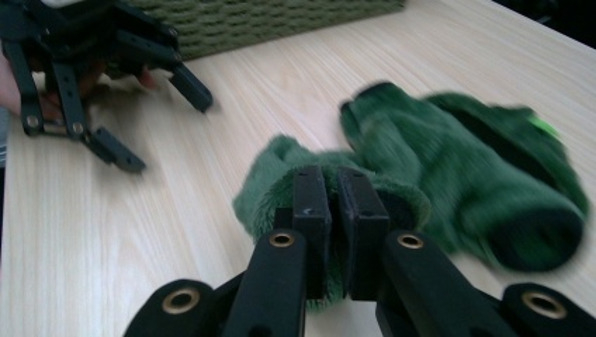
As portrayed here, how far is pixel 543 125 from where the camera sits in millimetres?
225

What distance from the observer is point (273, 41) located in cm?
35.6

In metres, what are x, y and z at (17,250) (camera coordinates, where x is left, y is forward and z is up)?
(0.180, 0.195, -0.052)

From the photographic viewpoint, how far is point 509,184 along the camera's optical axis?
0.167 metres

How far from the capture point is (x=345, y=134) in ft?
0.820

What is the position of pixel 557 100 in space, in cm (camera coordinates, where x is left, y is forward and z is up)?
(-25.7, 29.9, 6.8)

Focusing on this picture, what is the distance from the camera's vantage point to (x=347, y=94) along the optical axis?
297mm

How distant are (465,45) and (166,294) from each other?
0.412 m

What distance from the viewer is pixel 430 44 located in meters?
0.359

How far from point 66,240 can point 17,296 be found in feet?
0.122

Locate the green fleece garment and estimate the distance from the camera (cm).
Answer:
(449, 183), 18.2 cm

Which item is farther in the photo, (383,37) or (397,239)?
(383,37)

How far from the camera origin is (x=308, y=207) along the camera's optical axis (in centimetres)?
8.3

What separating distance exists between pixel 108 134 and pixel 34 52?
0.226ft

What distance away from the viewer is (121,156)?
211 mm

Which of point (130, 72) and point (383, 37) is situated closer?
point (130, 72)

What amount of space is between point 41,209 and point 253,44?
255 mm

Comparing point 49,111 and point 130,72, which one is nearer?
point 49,111
